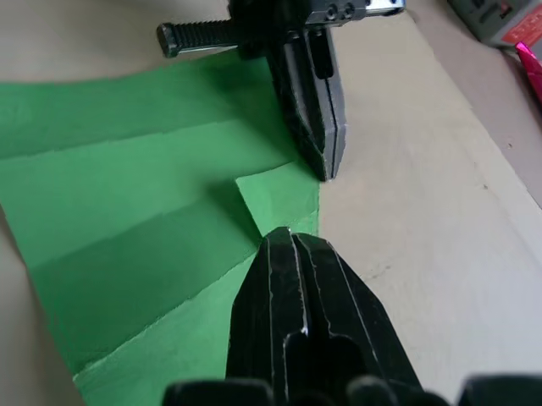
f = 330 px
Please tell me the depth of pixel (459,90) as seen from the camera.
29.1 cm
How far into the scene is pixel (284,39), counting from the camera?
15.4 cm
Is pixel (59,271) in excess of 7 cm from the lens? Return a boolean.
true
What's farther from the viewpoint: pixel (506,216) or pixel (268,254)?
pixel (506,216)
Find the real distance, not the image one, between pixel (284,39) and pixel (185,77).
5.7 cm
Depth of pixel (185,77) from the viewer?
17.7 cm
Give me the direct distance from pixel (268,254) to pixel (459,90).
29.4 cm
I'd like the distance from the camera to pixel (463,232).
19.8 cm
